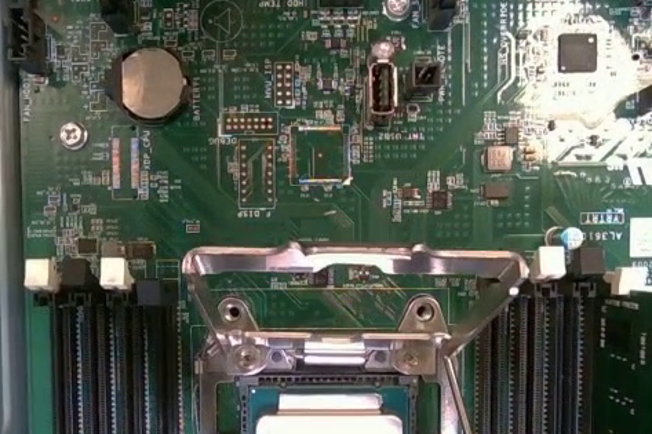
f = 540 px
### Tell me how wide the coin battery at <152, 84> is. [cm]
2.4 cm

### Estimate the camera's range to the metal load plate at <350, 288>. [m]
0.160 m

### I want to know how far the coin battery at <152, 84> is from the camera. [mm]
154 mm

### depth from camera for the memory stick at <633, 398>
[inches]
5.4 in

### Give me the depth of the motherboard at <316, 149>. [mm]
158 mm

